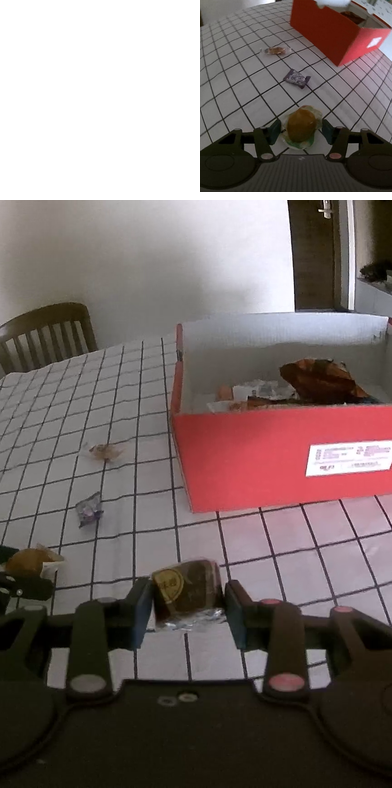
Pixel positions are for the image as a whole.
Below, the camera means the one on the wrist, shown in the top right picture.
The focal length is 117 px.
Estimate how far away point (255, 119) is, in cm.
16.5
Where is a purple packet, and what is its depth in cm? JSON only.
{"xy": [297, 78], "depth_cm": 20.7}
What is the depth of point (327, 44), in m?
0.241
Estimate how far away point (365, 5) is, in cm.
118.0
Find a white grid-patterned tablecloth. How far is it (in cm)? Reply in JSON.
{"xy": [225, 84], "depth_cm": 18.4}
